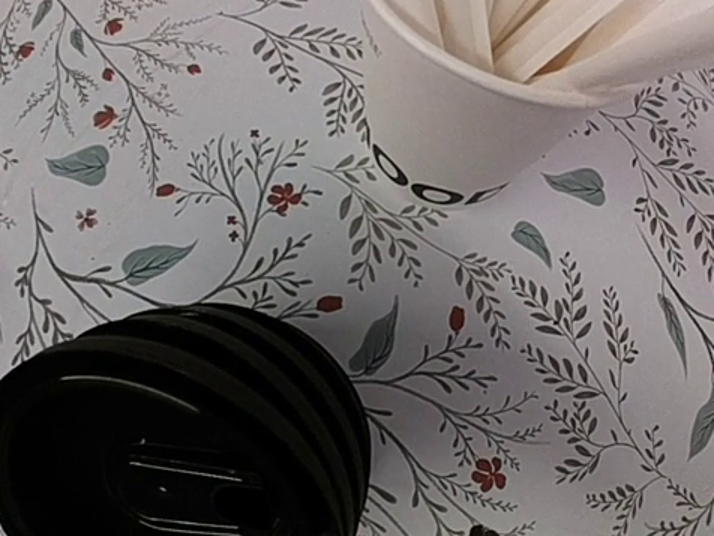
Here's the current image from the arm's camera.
(1) Please give distance of the point at <96, 449> from the point at <609, 33>.
[a] 9.0 cm [b] 16.8 cm
Solution: [b]
(2) Tell me the distance from the viewpoint to the point at <59, 323>.
[a] 18.8 cm [b] 9.8 cm [c] 36.2 cm [d] 5.1 cm
Solution: [a]
(3) Which has the larger depth value, the point at <521, 349> or the point at <96, 449>?
[a] the point at <96, 449> [b] the point at <521, 349>
Solution: [b]
(4) Check if the point at <446, 69> is closer to camera than the point at <174, 237>.
[a] Yes [b] No
Solution: [a]
(5) How far does the camera sit from the point at <609, 33>?
[a] 5.5 cm [b] 11.7 cm
Solution: [b]
(6) Report the depth value at the point at <66, 301>.
[a] 9.7 cm [b] 37.7 cm [c] 74.5 cm [d] 19.1 cm
Solution: [d]
